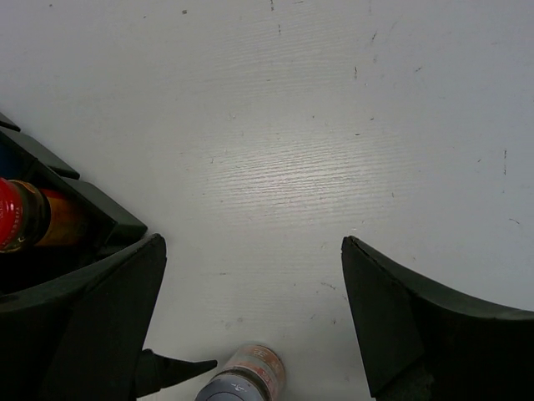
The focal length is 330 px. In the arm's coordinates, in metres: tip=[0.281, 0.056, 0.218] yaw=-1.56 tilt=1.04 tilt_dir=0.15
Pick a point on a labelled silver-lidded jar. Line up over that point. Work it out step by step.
Labelled silver-lidded jar: at (253, 376)
Going straight down, the gripper lands at: (305, 247)
Gap right in the picture: about -0.036 m
Gap up in the picture: about -0.110 m
Picture right, in the arm's axes = (cos(yaw), sin(yaw)) = (cos(-1.56), sin(-1.56)) = (0.011, -1.000)
Picture up, in the arm's axes = (-sin(yaw), cos(yaw)) = (1.000, 0.011)
Move = gap right * picture right + gap up * picture up = -0.036 * (0.011, -1.000) + (-0.110) * (1.000, 0.011) = (-0.110, 0.035) m
New position = tip + move = (0.281, 0.056) + (-0.110, 0.035) = (0.171, 0.091) m
Distance to move = sqrt((-0.110)^2 + 0.035^2) = 0.115 m
Lined up already (within 0.02 m)? 0.115 >= 0.02, so no
